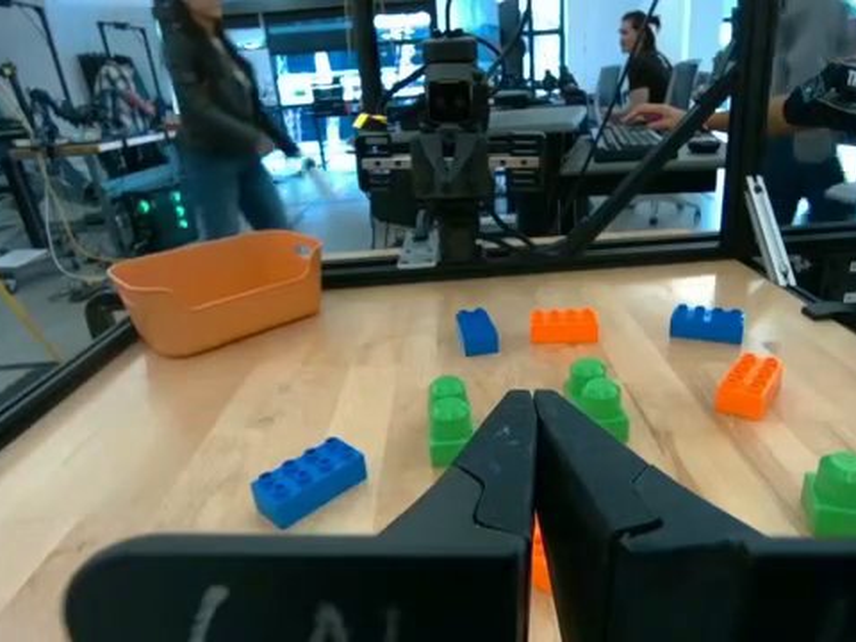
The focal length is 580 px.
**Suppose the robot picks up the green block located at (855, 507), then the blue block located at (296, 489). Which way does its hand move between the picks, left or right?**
Left

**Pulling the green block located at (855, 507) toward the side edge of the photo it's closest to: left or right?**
Right

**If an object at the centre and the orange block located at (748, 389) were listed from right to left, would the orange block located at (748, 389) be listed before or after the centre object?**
Before

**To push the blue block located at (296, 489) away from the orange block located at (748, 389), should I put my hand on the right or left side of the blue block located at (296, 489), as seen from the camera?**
Right

